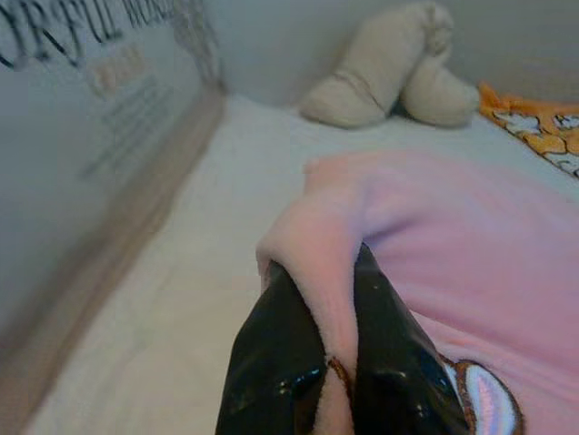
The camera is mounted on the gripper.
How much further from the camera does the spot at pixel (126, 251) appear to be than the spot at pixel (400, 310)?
454 millimeters

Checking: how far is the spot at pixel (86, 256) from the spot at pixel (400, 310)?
448 millimeters

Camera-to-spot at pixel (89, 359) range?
390 millimeters

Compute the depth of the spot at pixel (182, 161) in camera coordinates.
743 millimeters

